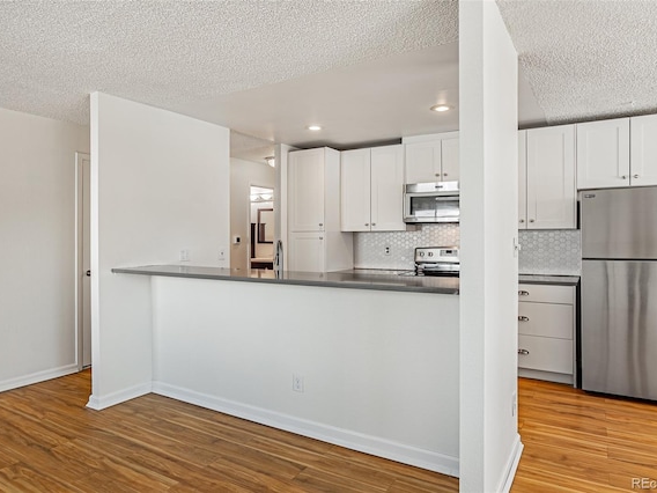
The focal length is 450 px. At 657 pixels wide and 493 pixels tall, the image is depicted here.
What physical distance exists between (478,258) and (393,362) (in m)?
0.90

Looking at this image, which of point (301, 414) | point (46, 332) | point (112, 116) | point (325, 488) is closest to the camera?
point (325, 488)

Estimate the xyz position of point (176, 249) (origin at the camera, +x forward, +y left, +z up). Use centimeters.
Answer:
(384, 128, -2)

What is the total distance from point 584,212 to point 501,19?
2049 millimetres

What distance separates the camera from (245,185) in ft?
20.7

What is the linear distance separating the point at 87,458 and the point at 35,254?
6.90 ft

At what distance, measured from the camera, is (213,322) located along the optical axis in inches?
127

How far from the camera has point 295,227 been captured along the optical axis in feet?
16.9

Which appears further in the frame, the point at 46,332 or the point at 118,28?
the point at 46,332

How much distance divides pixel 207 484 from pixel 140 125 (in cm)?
262

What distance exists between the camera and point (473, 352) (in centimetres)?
182

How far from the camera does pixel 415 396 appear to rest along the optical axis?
94.0 inches

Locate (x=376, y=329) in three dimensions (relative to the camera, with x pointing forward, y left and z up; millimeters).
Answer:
(2499, -265, -457)

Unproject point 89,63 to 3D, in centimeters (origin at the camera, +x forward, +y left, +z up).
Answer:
(275, 144, 110)

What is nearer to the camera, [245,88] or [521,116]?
[245,88]

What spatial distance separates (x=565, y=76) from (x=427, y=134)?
1.77 metres

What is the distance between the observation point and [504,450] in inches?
87.9

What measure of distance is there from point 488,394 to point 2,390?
3.72 metres

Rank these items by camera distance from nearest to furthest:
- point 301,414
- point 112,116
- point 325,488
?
point 325,488 → point 301,414 → point 112,116

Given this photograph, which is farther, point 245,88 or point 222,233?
point 222,233

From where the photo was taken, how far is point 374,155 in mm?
4968

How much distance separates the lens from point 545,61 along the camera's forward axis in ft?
8.71

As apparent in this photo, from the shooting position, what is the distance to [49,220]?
3976mm
